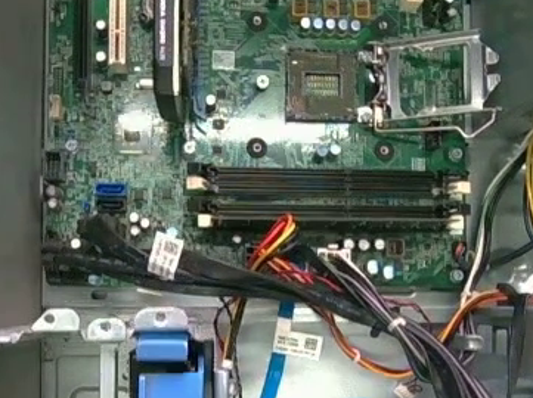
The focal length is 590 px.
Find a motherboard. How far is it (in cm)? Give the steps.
Pixel: (232, 64)
Endpoints: (46, 107), (459, 107)
Apparent size = 459 − 46 = 413 px
Actual size ≈ 23.2 cm
Depth = focal length × actual size / apparent size = 590 × 23.2 / 413 = 33.1 cm
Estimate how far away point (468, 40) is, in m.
0.327
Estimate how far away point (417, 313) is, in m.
0.348
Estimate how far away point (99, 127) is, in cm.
33.2
